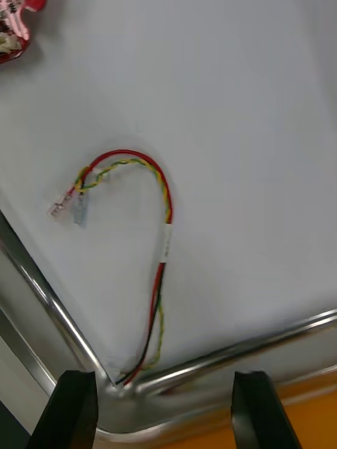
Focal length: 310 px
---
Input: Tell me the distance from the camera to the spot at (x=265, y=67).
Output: 146 mm
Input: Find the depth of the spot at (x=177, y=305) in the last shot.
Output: 190 mm
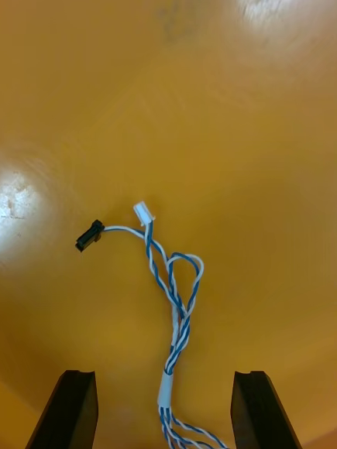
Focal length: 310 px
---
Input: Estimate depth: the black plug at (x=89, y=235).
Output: 113 mm
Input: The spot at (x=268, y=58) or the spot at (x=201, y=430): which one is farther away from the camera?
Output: The spot at (x=201, y=430)
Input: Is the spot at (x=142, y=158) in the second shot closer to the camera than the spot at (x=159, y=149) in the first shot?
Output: Yes
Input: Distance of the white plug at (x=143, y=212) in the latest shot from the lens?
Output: 115 mm
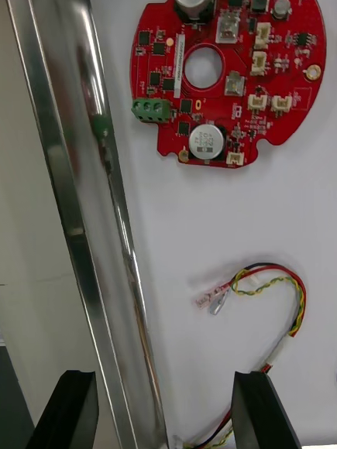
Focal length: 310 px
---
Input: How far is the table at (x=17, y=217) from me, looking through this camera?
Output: 180 mm
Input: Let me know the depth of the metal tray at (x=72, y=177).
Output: 140 mm
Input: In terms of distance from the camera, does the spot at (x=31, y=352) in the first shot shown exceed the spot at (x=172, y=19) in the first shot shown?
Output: Yes
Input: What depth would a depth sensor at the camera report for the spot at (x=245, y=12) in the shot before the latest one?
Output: 101 mm
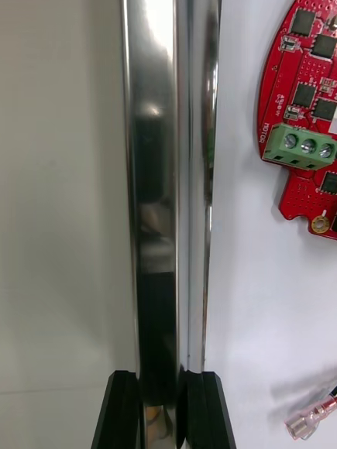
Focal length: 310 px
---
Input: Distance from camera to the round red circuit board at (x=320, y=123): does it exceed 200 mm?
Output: No
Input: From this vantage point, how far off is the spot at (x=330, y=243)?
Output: 110 mm
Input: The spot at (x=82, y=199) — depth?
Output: 98 mm
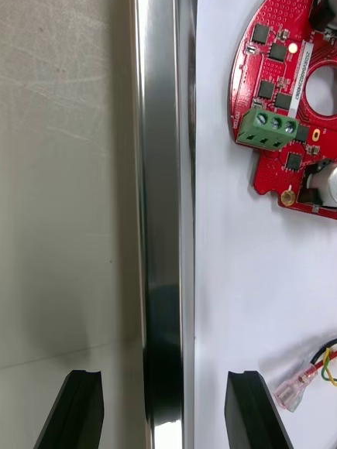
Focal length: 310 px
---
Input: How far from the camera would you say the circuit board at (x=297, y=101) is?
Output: 115 mm
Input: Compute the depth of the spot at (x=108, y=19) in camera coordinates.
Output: 100 mm
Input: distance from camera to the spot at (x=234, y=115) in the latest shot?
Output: 112 mm
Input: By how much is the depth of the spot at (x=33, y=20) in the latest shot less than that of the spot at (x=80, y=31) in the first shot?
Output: 52 mm
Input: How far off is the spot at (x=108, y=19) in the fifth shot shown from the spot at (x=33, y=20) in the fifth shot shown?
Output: 23 mm
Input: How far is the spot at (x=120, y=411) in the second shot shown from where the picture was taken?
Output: 153 mm
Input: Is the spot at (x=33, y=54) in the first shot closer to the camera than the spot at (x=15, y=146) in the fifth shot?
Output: No
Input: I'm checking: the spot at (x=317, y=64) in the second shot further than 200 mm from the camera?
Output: No
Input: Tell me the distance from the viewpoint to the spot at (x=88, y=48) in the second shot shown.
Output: 103 mm
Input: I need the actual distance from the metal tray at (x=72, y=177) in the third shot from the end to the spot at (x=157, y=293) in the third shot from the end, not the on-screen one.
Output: 86 mm
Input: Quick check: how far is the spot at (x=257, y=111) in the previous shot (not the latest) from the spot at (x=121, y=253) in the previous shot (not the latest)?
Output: 63 mm
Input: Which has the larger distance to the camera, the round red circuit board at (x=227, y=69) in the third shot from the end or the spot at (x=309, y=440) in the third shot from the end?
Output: The spot at (x=309, y=440) in the third shot from the end
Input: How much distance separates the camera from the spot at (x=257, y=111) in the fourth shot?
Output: 97 mm
